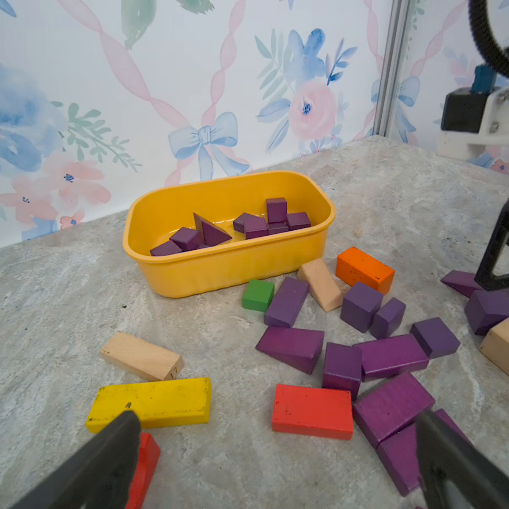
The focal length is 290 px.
Operator: Could you estimate how far the yellow bin located at <180, 274> is from the fingertips of the gripper?
[A] 23.0cm
[B] 12.5cm
Robot: A
Operator: How far ahead of your fingertips is the red block located at <311, 410>, counting only the way the gripper faces?
[A] 8.3cm
[B] 5.3cm
Robot: A
Operator: How far ahead of the fingertips, along the approach axis, is the purple cube located at <438, 342>?
[A] 7.9cm
[B] 24.4cm
[C] 13.9cm
Robot: C
Operator: How far forward must the end effector still travel before its fingertips draw level with the yellow bar located at <169, 401>?
[A] 17.9cm
[B] 9.1cm
Robot: B
Operator: Tell me the sideways offset of the yellow bar located at <169, 401> relative to the end effector.
[A] right 8.6cm
[B] left 8.6cm
Robot: B
